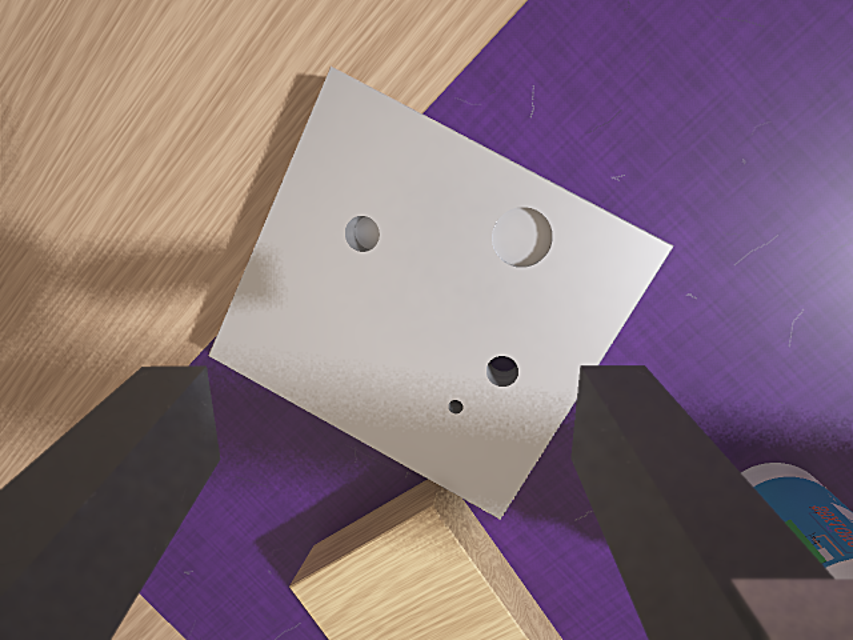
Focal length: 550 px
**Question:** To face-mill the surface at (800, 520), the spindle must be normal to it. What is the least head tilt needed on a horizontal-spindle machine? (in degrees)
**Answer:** 0

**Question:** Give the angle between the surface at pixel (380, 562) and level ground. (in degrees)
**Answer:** 0

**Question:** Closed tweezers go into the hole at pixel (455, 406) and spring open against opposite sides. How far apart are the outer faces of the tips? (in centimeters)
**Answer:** 0.7

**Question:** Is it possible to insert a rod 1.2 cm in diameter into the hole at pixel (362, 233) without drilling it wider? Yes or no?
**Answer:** Yes.

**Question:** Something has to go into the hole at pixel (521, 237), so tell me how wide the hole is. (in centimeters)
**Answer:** 2.7

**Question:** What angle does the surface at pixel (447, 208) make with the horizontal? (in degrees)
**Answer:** 0

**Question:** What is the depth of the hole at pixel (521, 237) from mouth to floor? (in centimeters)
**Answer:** 0.7

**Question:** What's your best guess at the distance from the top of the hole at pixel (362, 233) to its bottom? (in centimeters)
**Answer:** 1.7

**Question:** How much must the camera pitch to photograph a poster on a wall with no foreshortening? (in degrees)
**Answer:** 75

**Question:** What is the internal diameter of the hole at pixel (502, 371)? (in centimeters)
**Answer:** 1.5

